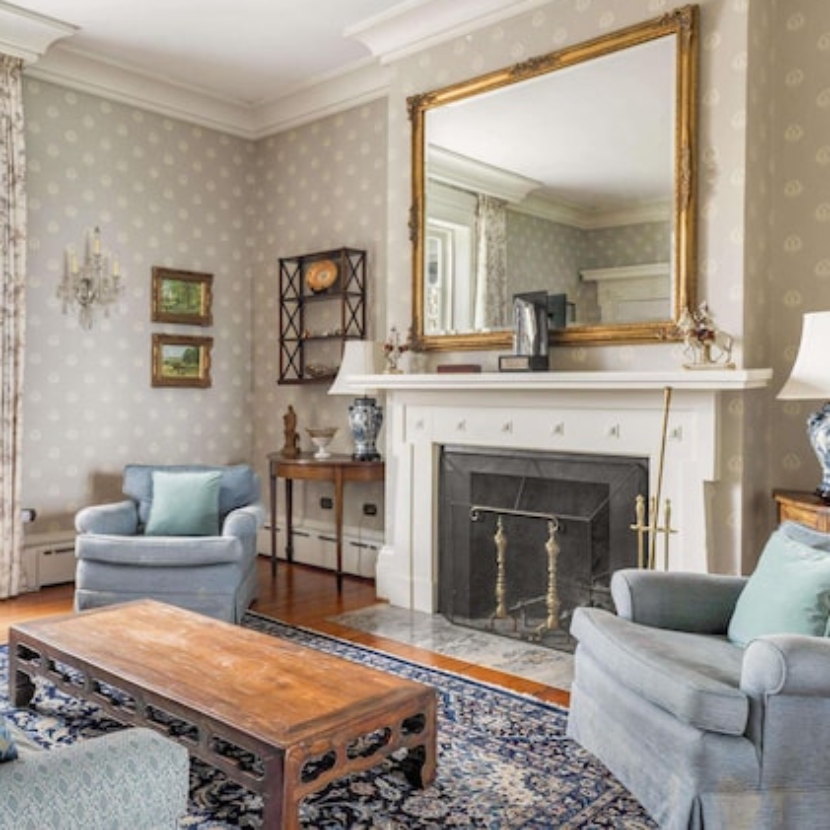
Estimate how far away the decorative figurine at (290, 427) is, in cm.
533.2
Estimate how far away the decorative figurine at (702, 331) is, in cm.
342.4
